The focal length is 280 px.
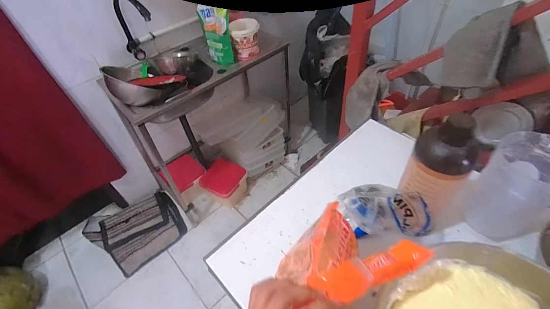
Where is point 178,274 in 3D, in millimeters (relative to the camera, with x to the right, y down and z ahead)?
(-459, 569, 1316)

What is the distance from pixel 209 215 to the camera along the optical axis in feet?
4.959

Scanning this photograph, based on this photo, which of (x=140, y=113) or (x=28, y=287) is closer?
(x=140, y=113)

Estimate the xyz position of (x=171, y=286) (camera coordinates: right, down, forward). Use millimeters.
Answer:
(-478, 611, 1286)

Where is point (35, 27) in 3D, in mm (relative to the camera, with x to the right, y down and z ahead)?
(-782, -414, 906)

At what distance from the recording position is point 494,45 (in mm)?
510

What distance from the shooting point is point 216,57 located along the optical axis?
45.24 inches

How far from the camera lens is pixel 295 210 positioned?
566mm

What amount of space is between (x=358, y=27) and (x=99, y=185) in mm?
1795

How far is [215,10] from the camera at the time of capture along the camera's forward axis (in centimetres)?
105.9

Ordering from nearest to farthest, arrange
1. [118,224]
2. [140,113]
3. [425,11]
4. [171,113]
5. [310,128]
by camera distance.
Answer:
[140,113], [171,113], [425,11], [118,224], [310,128]

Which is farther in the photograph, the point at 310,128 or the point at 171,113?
the point at 310,128

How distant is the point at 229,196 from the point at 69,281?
0.860 meters

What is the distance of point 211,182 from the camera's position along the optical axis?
57.05 inches

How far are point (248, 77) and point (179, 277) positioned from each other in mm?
1108

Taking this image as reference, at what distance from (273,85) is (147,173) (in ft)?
2.877

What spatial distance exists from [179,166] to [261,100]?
621 millimetres

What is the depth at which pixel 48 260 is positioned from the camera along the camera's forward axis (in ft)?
4.534

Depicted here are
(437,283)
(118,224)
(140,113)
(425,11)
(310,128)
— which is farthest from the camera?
(310,128)

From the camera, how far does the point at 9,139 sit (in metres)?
1.243

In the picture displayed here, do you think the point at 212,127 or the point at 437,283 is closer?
the point at 437,283

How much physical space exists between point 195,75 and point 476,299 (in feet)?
3.802

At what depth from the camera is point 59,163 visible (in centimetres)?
151.0
